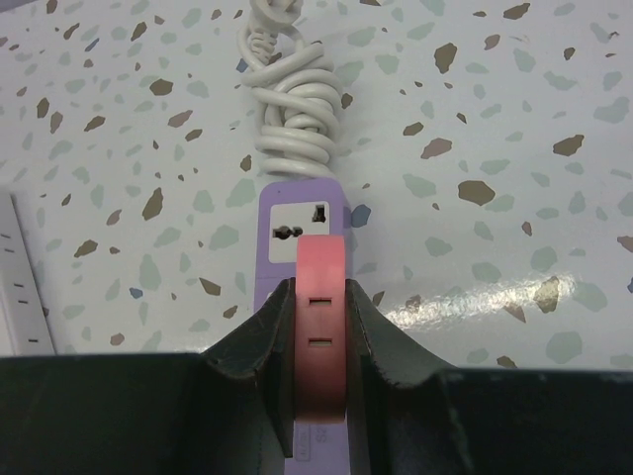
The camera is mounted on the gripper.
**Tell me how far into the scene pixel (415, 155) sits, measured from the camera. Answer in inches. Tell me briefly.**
From where the picture was taken, pixel (415, 155) is about 9.8 inches away.

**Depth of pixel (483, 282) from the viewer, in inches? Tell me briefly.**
Relative to the camera, pixel (483, 282) sits at a depth of 8.6 inches.

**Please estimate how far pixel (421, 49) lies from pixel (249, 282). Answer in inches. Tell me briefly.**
Measured point to point, pixel (421, 49) and pixel (249, 282) are 7.8 inches apart.

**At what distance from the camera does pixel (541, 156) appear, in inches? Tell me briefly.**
Seen from the camera, pixel (541, 156) lies at a depth of 9.2 inches.

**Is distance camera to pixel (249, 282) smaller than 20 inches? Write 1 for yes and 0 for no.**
1

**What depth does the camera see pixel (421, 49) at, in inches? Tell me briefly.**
Looking through the camera, pixel (421, 49) is about 10.7 inches away.

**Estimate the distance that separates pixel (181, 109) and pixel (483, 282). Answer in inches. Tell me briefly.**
A straight line from pixel (181, 109) to pixel (483, 282) would be 9.8 inches long.

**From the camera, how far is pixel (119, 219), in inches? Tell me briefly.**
Pixel (119, 219) appears at a camera distance of 11.0 inches.

